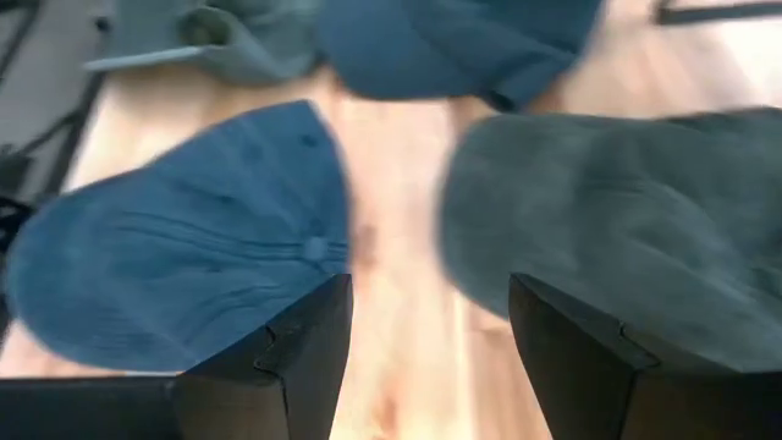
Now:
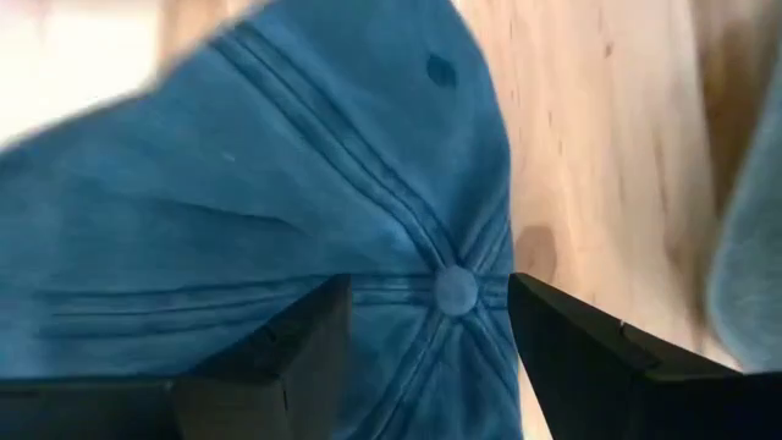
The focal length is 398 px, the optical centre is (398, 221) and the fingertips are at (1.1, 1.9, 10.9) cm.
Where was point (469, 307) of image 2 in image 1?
[321, 259]
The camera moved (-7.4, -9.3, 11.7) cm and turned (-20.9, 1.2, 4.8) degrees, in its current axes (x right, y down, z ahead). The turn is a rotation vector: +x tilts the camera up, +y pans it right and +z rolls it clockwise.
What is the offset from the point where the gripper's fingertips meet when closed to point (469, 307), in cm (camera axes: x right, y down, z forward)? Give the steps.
In image 1: (321, 259)
Lens distortion: small
Corrected for the turn = (321, 259) rotated by (20.9, -1.2, -4.8) degrees = (307, 118)
Parallax in y = 118 - 307 = -189 px
Pixels from centre = 118 - 221 = -103 px
Depth = (focal length × move down - pixels from centre × move ahead) / parallax = (398 × (-9.3) - (-103) × 11.7) / (-189) = (-3701.4 - (-1205.1)) / (-189) = -2496.3 / (-189) = 13.2 cm
Right of the camera = (x - centre x) × depth / focal length = (469 - 398) × 13.2 / 398 = 2.4 cm
Down from the camera = (y - centre y) × depth / focal length = (307 - 221) × 13.2 / 398 = 2.9 cm
From the fingertips = (right, down, depth) - fingertips = (2.4, 2.9, 13.2) - (1.1, 1.9, 10.9) = (1.3, 1.0, 2.3) cm
Would the fingertips close on that exact spot? no
